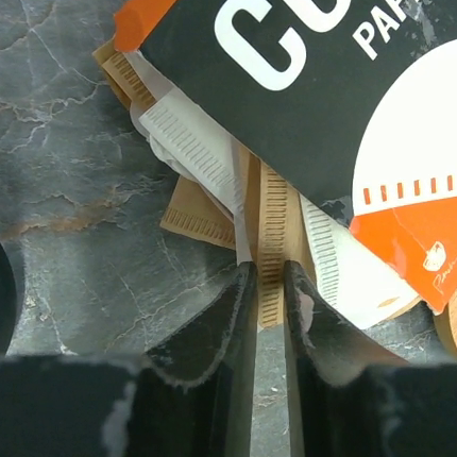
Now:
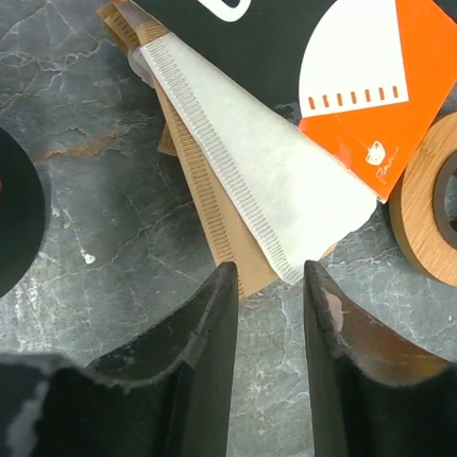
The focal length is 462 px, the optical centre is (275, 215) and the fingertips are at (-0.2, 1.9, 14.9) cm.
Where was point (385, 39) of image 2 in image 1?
out of view
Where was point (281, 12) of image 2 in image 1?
[341, 78]
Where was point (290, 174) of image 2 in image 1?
[333, 279]
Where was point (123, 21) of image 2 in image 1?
[129, 70]
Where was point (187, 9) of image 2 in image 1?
[220, 71]
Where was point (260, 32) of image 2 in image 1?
[312, 105]
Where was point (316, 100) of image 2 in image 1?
[372, 192]
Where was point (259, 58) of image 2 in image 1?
[307, 140]
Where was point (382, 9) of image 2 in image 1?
out of view
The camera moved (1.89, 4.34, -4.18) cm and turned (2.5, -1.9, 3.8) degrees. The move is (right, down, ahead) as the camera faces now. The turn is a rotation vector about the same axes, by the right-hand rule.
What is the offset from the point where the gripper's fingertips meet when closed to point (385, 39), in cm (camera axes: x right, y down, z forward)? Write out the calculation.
Match in image 1: out of view, so can't triangulate
Estimated depth ≈ 19.5 cm
Right of the camera = (x − centre x) × depth ÷ focal length = (385 − 275) × 19.5 ÷ 462 = 4.6 cm
Down from the camera = (y − centre y) × depth ÷ focal length = (39 − 215) × 19.5 ÷ 462 = -7.4 cm
From the fingertips = (right, down, depth) − fingertips = (4.6, -7.4, 19.5) − (-0.2, 1.9, 14.9) = (4.8, -9.3, 4.6) cm
Between the fingers? no
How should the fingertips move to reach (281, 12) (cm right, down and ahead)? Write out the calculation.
Match in image 1: (341, 78)
Lens distortion: small
Corrected for the turn = (341, 78) rotated by (-2.5, 1.9, -3.8) degrees = (347, 95)
Parallax in y = 95 − 12 = 83 px
Pixels from centre = 95 − 215 = -120 px
Depth = (focal length × move down − pixels from centre × move ahead) ÷ parallax = (462 × 4.34 − (-120) × (-4.18)) ÷ 83 = (2005.08 − 501.6) ÷ 83 = 1503.48 ÷ 83 = 18.1 cm
Right of the camera = (x − centre x) × depth ÷ focal length = (281 − 275) × 18.1 ÷ 462 = 0.2 cm
Down from the camera = (y − centre y) × depth ÷ focal length = (12 − 215) × 18.1 ÷ 462 = -8.0 cm
From the fingertips = (right, down, depth) − fingertips = (0.2, -8.0, 18.1) − (-0.2, 1.9, 14.9) = (0.4, -9.9, 3.2) cm
Between the fingers? no
